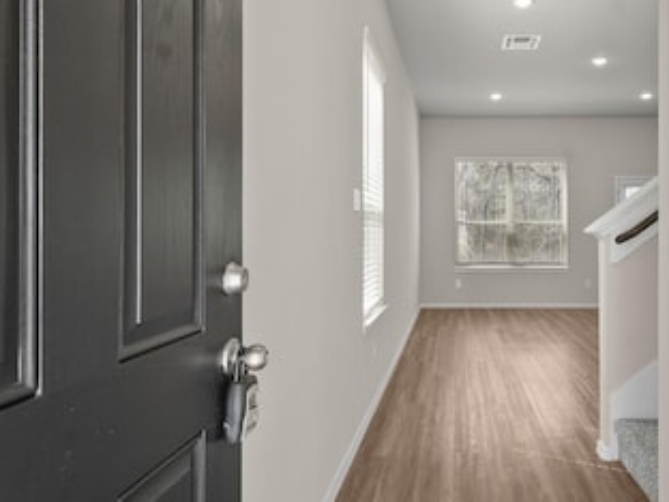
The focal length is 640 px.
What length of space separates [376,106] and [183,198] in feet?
12.0

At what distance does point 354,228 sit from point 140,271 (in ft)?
8.41

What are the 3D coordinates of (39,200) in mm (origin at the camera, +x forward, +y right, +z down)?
(581, -236, -42)

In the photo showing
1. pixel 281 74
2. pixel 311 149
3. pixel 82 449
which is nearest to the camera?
pixel 82 449

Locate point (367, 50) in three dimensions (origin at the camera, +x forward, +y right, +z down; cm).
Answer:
(370, 21, -116)

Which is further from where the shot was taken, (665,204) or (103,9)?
(665,204)

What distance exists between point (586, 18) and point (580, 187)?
4386 millimetres

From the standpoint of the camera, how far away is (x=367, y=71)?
3.88m

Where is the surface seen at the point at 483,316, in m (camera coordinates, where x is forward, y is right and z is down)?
(8.19, 1.97, 0.86)

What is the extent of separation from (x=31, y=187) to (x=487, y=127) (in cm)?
883

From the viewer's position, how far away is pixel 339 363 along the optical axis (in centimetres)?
281

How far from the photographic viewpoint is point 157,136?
0.78 m

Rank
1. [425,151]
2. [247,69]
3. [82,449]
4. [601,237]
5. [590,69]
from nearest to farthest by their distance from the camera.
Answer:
[82,449] → [247,69] → [601,237] → [590,69] → [425,151]

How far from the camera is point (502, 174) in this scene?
8.85m

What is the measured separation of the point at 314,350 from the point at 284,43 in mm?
1035

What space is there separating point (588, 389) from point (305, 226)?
9.47 ft

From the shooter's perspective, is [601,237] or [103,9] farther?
[601,237]

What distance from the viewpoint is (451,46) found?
5.53 meters

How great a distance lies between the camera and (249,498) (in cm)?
162

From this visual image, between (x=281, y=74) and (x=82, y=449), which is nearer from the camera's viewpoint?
(x=82, y=449)

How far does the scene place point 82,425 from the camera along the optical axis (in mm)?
655

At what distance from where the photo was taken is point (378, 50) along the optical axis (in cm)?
418

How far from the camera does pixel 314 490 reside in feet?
7.51
